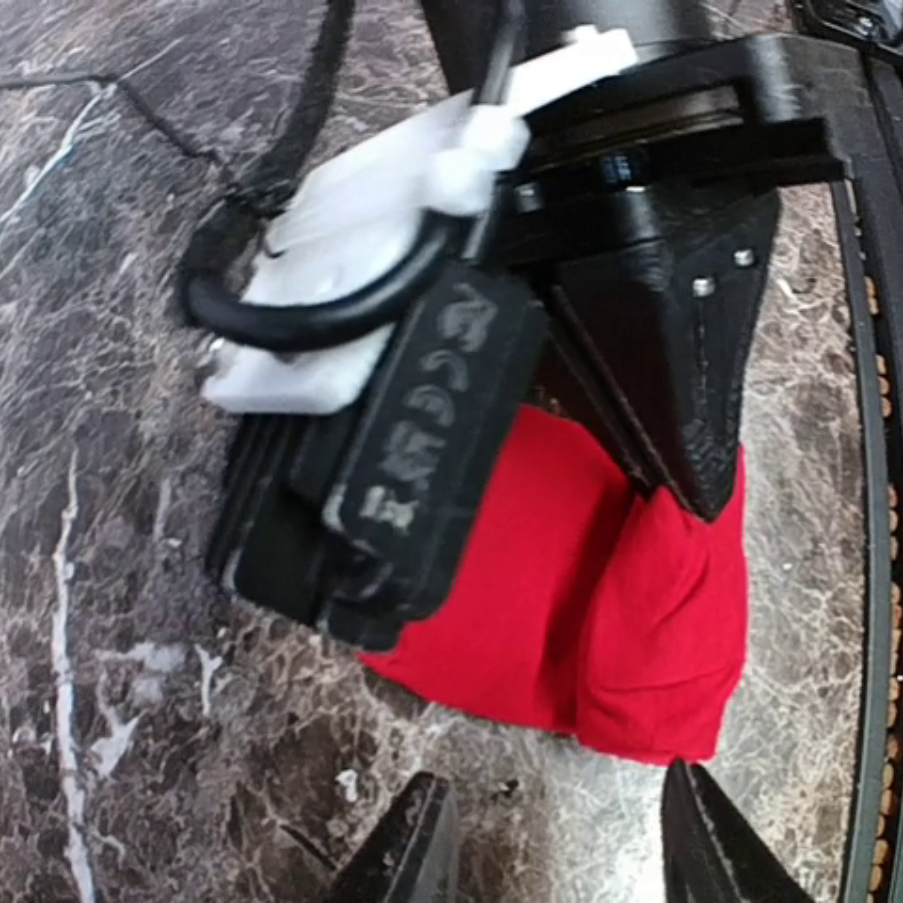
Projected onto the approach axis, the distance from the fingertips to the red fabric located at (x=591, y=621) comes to 5.3 cm.
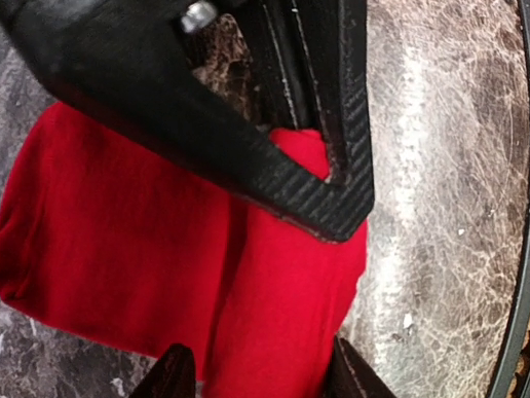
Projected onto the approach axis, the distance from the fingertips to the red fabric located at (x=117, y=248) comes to 2.7 cm.
